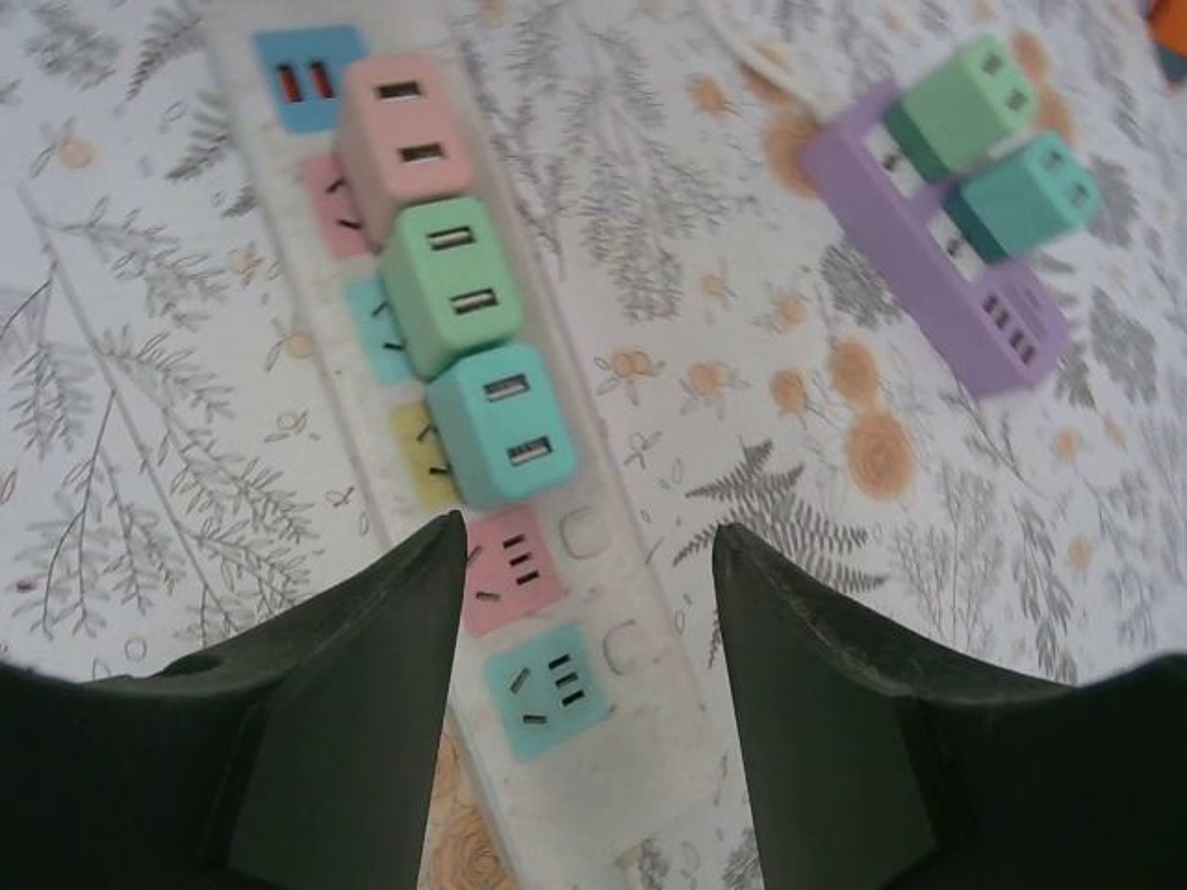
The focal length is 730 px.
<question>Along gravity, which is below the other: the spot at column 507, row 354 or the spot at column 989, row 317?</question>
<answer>spot at column 989, row 317</answer>
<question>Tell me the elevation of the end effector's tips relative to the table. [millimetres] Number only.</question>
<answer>121</answer>
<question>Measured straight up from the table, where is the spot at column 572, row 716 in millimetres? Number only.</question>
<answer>31</answer>
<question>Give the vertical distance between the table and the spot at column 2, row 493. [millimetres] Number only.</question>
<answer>0</answer>
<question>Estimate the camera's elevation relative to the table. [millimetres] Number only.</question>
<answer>261</answer>
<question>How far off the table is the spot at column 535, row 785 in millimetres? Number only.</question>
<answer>31</answer>
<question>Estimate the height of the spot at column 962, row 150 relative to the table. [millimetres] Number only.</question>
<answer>54</answer>
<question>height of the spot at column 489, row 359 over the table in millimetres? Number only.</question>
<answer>75</answer>
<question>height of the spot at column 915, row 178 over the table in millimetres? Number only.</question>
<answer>31</answer>
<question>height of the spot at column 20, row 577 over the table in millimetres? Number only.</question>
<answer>0</answer>
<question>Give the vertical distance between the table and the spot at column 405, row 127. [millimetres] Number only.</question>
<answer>76</answer>
